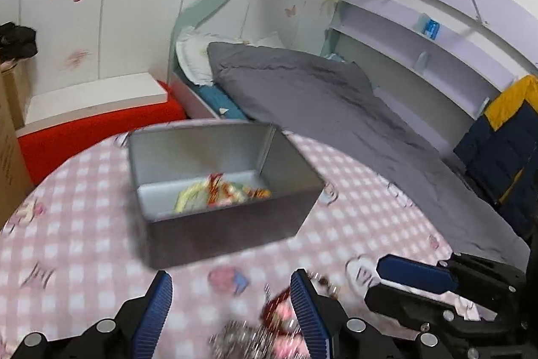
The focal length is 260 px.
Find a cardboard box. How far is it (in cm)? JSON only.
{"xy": [20, 93], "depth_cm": 69.5}
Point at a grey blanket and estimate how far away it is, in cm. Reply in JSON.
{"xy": [325, 101], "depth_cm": 102.1}
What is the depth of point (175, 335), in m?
0.165
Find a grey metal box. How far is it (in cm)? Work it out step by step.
Position in the image: (171, 156)
Edges: (217, 121), (237, 251)
Size in pixels = √((237 - 217)² + (251 - 121)²) = 132 px
Real size ≈ 11.4 cm
Depth = focal length · real size / size in pixels = 260 · 11.4 / 132 = 22.5 cm
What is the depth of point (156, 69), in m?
1.221
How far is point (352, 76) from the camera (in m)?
1.341
